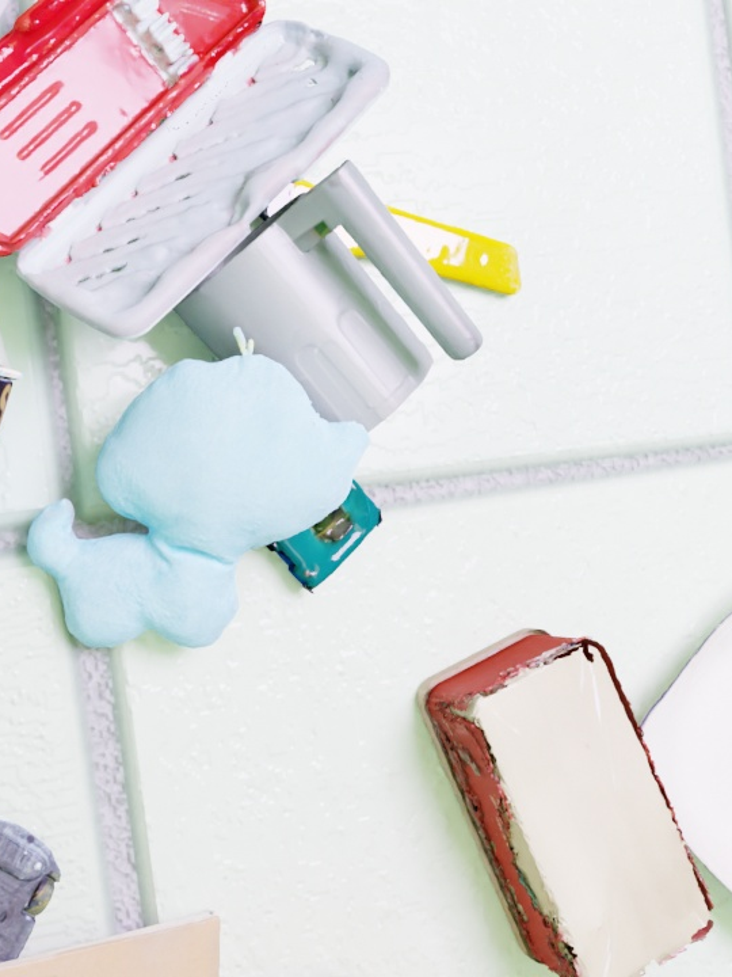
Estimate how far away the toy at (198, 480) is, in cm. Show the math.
Edges: (298, 382), (68, 632)
Physical span ≈ 15.8 cm
Span in the image = √((298 − 68)² + (632 − 382)²) = 340 px
Focal length ≈ 1240 px
Depth = focal length × physical span / span in the image = 1240 × 15.8 / 340 = 57.6 cm
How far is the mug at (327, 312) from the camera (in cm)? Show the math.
Edges: (257, 222), (398, 406)
Physical span ≈ 10.9 cm
Span in the image = √((398 − 257)² + (406 − 222)²) = 232 px
Depth = focal length × physical span / span in the image = 1240 × 10.9 / 232 = 58.3 cm
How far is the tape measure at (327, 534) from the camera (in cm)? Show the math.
Edges: (288, 570), (371, 498)
Physical span ≈ 5.6 cm
Span in the image = √((371 − 288)² + (570 − 498)²) = 110 px
Depth = focal length × physical span / span in the image = 1240 × 5.6 / 110 = 63.1 cm
